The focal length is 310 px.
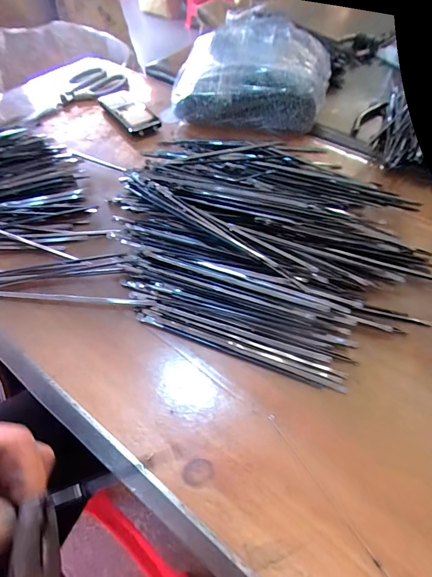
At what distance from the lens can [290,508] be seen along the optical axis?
8.39 inches

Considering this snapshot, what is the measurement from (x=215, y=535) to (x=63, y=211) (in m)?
0.350

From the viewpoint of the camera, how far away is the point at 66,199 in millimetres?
388

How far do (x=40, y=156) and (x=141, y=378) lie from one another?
0.349 metres

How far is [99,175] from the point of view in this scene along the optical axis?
413 mm

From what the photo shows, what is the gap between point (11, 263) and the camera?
0.330 meters

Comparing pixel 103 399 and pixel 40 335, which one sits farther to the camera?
pixel 40 335

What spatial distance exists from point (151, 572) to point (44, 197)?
2.027ft

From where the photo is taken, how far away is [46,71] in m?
0.560

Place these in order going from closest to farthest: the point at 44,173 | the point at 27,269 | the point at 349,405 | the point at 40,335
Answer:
the point at 349,405 → the point at 40,335 → the point at 27,269 → the point at 44,173

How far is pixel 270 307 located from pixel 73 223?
0.246 meters

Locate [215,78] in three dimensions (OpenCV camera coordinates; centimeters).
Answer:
(-0.1, -29.6, 44.2)

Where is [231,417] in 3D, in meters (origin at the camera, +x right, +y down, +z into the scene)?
(0.012, 0.102, 0.249)

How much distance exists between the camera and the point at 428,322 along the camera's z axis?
291 millimetres

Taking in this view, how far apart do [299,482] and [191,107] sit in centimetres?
47.7

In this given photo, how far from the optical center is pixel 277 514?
0.695ft

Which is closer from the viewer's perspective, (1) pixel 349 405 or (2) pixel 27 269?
(1) pixel 349 405

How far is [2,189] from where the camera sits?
15.06 inches

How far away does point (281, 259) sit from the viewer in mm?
306

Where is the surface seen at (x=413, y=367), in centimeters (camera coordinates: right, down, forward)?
(16.8, 6.7, 26.9)

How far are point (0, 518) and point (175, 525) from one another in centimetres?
11.0

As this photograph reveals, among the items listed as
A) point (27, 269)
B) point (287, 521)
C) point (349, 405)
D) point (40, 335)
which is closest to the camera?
point (287, 521)

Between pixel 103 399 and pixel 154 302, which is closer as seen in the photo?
pixel 103 399
